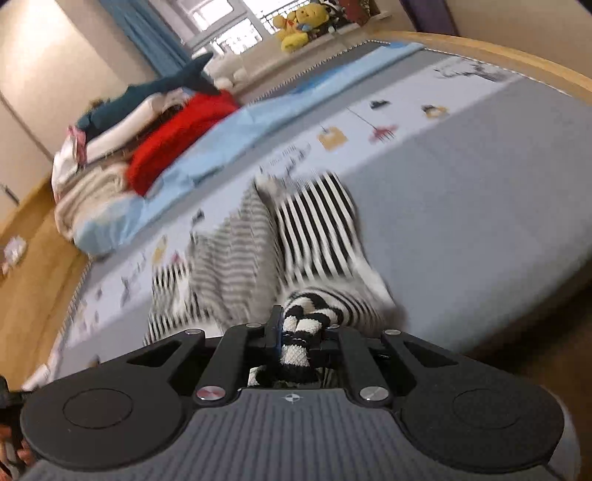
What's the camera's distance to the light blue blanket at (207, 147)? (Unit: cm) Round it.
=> About 99 cm.
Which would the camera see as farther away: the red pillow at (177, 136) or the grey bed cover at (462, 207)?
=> The red pillow.
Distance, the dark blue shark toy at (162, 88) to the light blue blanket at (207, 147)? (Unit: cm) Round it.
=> About 45 cm.
